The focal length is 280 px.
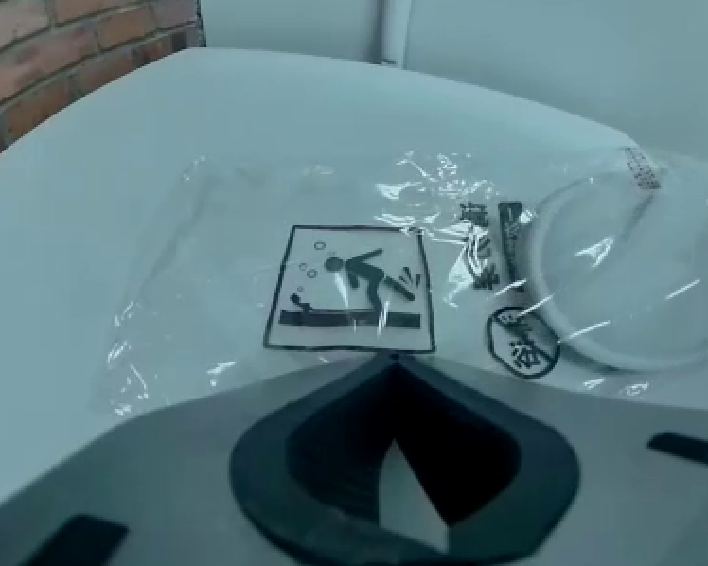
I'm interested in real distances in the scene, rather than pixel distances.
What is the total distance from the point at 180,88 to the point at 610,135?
608 millimetres

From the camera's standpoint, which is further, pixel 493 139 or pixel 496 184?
pixel 493 139

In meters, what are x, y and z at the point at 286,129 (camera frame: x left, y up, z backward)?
(0.061, 0.129, -0.222)

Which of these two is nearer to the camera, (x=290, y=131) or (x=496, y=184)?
(x=496, y=184)

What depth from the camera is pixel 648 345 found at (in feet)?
0.39

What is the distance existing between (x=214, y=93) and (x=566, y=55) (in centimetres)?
53.0

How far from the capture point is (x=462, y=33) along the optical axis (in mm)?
325

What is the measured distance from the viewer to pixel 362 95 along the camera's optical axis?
276 millimetres

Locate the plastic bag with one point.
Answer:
[277, 243]

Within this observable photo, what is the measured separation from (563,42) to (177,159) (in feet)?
1.82

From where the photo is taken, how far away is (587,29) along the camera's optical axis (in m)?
0.24

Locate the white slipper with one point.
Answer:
(644, 284)

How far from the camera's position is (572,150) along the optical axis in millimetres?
242

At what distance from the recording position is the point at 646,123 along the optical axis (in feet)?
1.02

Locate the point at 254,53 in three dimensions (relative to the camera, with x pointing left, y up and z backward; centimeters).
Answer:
(17.5, 35.9, -36.3)

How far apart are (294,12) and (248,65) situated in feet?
0.57

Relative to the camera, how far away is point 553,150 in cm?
23.8

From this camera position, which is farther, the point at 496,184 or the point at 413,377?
the point at 496,184

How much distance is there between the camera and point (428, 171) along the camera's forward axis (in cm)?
19.7
